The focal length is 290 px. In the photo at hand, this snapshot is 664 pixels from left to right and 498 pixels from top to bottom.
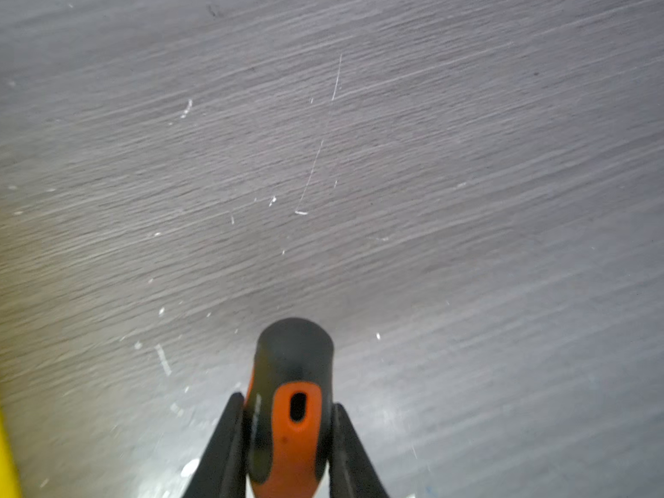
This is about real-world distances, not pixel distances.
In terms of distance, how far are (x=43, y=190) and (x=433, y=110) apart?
232 millimetres

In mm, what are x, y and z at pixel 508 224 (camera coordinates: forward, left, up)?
(181, -104, 14)

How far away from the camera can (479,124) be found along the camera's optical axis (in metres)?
0.185

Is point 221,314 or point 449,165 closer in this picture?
point 221,314

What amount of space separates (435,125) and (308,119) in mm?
77

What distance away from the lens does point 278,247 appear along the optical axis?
6.43 inches

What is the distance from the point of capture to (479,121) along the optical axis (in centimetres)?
18.5

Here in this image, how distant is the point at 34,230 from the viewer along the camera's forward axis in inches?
5.80

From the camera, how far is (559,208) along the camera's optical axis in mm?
186

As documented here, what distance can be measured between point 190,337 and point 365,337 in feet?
0.322

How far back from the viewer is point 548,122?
19.1 cm

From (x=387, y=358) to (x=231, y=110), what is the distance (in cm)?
16.2

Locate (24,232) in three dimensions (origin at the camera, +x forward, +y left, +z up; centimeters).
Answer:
(14.6, 17.3, 0.8)

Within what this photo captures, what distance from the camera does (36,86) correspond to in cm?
15.3

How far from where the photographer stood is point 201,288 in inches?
6.16

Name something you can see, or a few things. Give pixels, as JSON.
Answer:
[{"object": "screwdriver", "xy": [290, 363]}]
